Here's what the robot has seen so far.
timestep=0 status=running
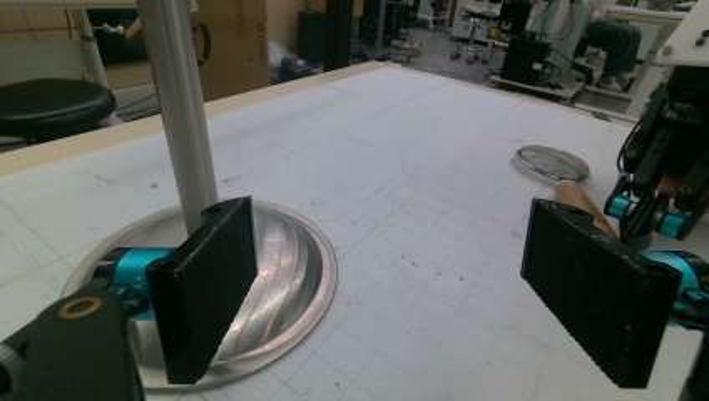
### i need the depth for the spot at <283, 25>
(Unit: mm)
approximately 3041 mm

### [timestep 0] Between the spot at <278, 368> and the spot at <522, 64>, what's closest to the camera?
the spot at <278, 368>

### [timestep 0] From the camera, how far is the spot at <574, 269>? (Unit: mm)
approximately 81 mm

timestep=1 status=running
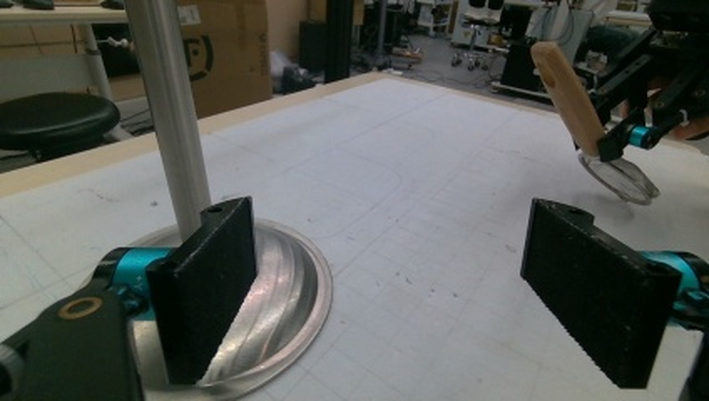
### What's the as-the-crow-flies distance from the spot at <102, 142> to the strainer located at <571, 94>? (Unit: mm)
approximately 1299 mm

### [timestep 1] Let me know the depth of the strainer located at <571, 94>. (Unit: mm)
approximately 254 mm

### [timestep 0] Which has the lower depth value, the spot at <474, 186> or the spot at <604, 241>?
the spot at <604, 241>

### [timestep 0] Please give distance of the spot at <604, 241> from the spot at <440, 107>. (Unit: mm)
approximately 470 mm

